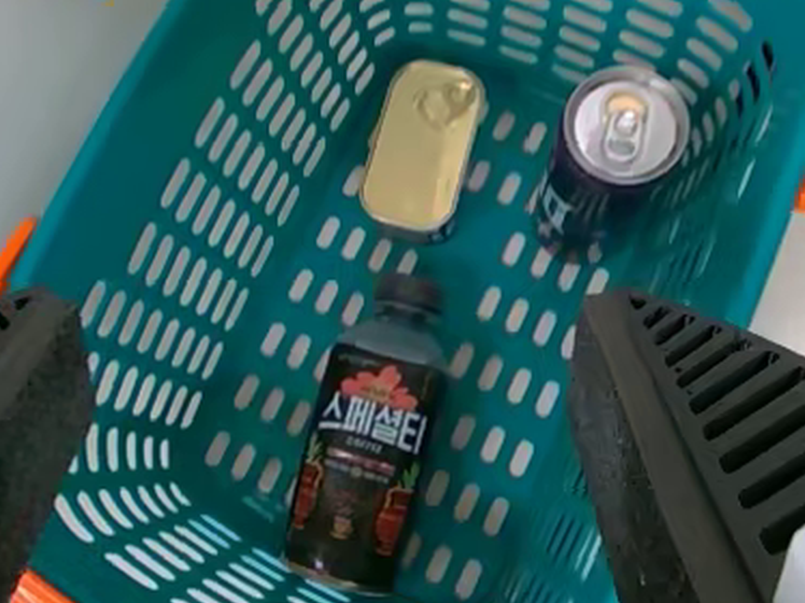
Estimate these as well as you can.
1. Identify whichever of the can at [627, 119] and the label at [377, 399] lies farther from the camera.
the label
